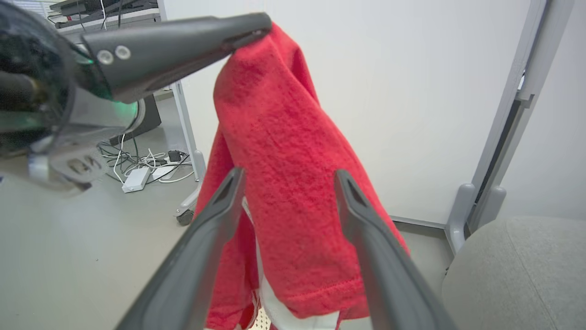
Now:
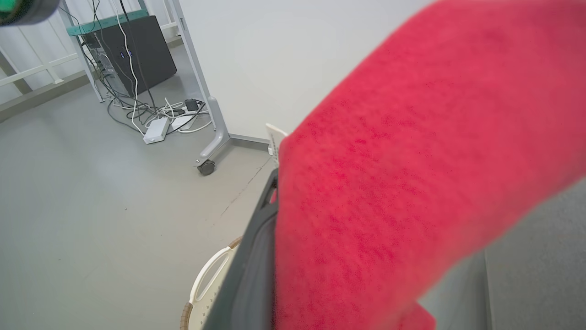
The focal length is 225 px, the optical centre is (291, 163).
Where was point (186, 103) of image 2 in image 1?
[168, 154]
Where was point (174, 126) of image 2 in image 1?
[154, 176]
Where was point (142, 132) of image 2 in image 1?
[121, 180]
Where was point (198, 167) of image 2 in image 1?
[178, 217]
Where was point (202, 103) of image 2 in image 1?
[185, 155]
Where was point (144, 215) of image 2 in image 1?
[116, 266]
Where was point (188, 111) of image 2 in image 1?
[170, 162]
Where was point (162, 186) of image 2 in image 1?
[137, 236]
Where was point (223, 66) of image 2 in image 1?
[211, 124]
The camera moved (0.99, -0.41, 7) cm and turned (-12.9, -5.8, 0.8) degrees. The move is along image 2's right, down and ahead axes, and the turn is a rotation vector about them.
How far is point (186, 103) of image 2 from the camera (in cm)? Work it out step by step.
Same point in image 1: (168, 154)
Lens distortion: small
Corrected for the turn = (168, 154) rotated by (12.9, 5.8, -0.8) degrees = (192, 105)
Parallax in x = 192 − 186 = 6 px, too small to triangulate
Depth ≈ 131.8 cm
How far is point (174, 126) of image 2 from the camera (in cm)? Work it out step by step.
Same point in image 1: (154, 176)
Lens distortion: small
Corrected for the turn = (154, 176) rotated by (12.9, 5.8, -0.8) degrees = (182, 127)
Parallax in x = 182 − 174 = 8 px, too small to triangulate
Depth ≈ 122.2 cm
